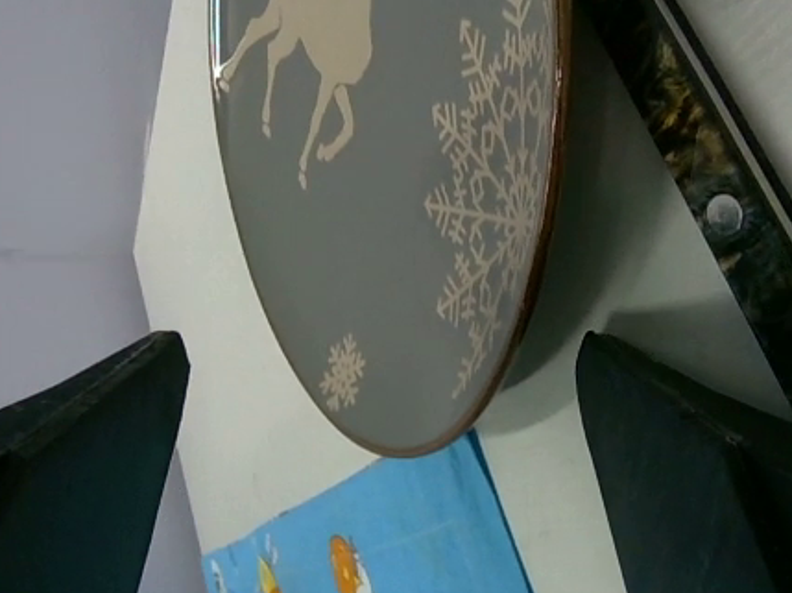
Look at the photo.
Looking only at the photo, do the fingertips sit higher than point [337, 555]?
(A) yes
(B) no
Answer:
A
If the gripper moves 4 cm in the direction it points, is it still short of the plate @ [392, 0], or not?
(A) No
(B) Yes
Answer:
B
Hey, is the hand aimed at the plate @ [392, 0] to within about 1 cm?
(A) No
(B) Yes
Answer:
A
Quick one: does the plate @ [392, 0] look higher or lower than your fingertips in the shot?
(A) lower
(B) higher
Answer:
B
